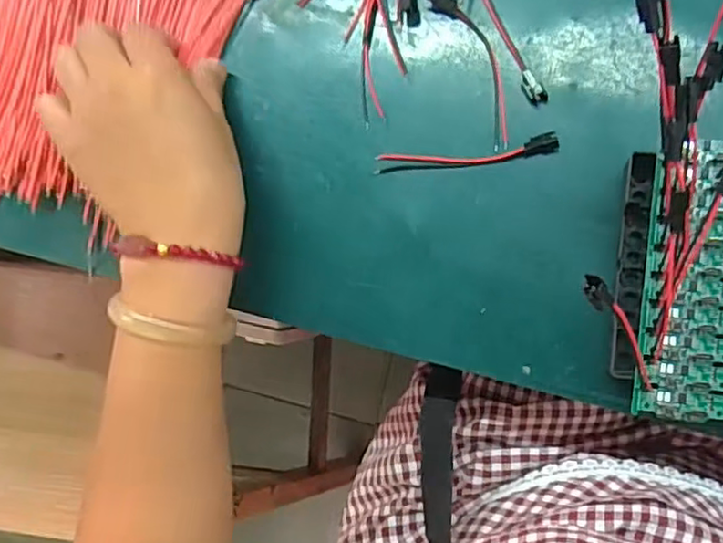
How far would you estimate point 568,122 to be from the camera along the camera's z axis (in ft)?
1.127

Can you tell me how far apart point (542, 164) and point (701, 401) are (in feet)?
0.492

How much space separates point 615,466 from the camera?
1.222 ft

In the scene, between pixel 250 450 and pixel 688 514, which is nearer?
pixel 688 514

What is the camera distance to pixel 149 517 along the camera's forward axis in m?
0.330

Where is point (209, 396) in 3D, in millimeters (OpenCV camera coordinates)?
(-78, 66, 347)

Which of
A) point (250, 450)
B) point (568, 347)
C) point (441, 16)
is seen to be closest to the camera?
point (568, 347)

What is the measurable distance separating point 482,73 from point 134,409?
9.96 inches

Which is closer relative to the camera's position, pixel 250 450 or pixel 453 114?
pixel 453 114

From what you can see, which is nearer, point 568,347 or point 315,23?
point 568,347

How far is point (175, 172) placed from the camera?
1.065ft

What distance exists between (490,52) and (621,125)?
83 mm

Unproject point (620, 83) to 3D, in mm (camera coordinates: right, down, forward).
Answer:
(140, -102, 337)

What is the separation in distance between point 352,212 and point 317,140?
0.152 feet

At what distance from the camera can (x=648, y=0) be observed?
10.12 inches

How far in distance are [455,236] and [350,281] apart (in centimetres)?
6.4

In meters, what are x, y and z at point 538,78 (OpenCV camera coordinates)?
(0.098, -0.106, 0.348)

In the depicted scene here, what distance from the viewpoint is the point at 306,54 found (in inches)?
15.13

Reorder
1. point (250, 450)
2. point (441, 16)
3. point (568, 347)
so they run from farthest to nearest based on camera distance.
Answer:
point (250, 450) → point (441, 16) → point (568, 347)

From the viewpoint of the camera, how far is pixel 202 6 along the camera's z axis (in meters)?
0.397

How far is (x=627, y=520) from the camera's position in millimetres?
333

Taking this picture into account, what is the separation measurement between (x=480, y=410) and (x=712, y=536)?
157 mm

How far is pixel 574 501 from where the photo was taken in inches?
13.85
